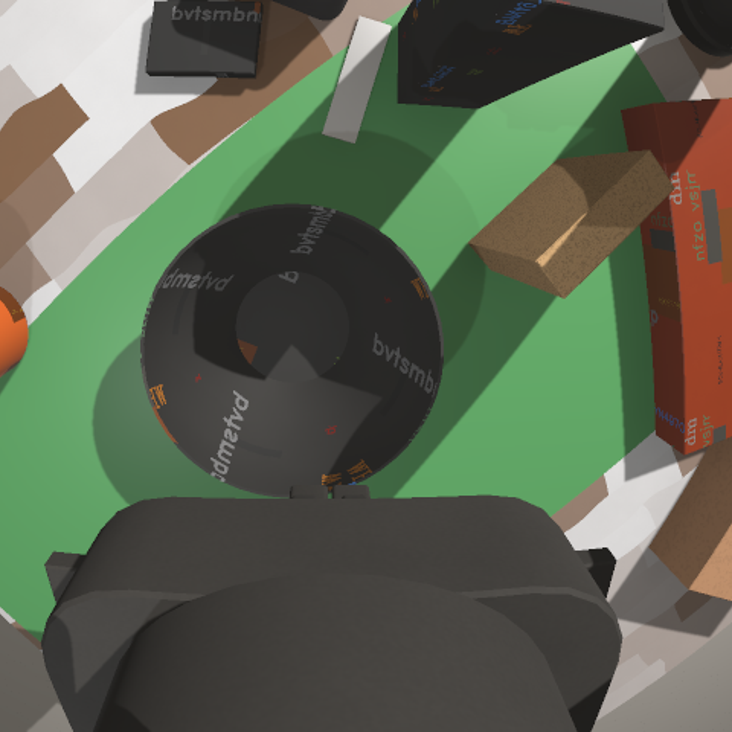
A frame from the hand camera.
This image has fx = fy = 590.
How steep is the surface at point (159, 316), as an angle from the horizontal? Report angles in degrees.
72°
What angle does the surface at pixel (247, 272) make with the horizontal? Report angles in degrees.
56°
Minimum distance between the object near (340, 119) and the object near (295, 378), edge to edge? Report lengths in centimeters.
7.4 cm
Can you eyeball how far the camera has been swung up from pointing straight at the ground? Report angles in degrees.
17°
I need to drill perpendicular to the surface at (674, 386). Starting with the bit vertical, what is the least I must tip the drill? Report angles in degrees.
90°
